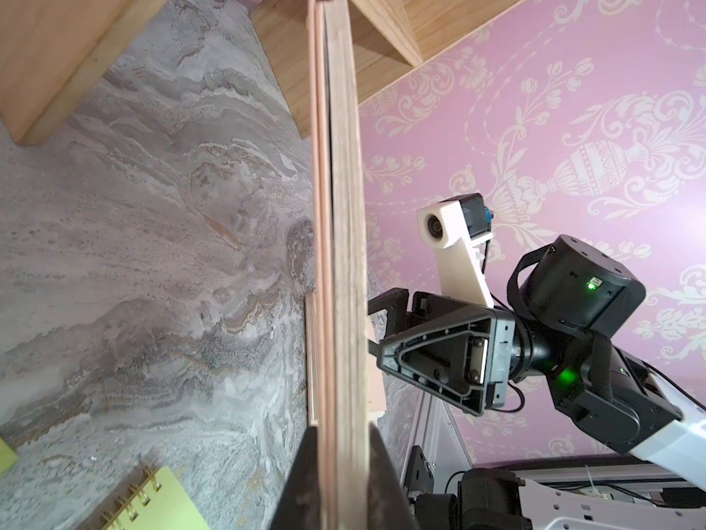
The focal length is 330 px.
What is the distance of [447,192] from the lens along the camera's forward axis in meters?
0.630

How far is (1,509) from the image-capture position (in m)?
0.154

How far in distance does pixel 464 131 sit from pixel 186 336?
1.786 ft

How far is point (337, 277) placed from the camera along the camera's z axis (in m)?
0.071

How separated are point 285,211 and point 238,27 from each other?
0.274 m

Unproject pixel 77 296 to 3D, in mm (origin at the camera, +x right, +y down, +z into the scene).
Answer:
(-177, 19, 204)

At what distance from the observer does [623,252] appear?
56.9cm

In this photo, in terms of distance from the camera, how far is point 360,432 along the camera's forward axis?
6.9 cm

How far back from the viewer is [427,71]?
578 mm

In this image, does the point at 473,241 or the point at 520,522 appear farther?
the point at 520,522

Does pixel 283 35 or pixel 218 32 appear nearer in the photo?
pixel 218 32

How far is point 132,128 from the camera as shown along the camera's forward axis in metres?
0.272

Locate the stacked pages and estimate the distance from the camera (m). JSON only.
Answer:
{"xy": [339, 220], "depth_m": 0.072}

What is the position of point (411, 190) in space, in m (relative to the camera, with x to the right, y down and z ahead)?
(0.116, -0.140, 0.650)

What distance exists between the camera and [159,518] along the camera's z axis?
0.197 metres

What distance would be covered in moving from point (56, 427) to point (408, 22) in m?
0.514

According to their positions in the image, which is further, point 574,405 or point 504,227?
point 504,227

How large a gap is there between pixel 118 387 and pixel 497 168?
60.8 centimetres
